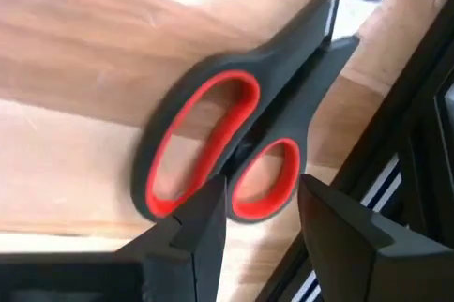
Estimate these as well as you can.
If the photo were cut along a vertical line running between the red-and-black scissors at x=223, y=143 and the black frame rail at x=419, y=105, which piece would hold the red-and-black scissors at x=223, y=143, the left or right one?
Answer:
left
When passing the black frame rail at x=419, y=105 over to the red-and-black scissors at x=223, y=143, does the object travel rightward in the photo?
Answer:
no
